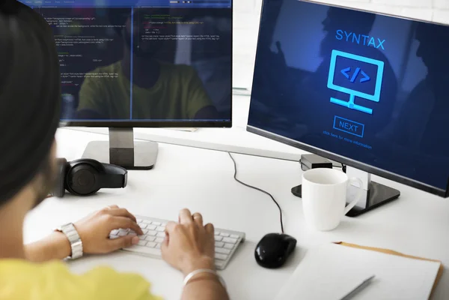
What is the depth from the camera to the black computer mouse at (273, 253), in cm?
167.2
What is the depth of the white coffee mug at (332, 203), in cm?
177.9
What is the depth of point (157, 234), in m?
1.73
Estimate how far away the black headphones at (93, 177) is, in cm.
191.3
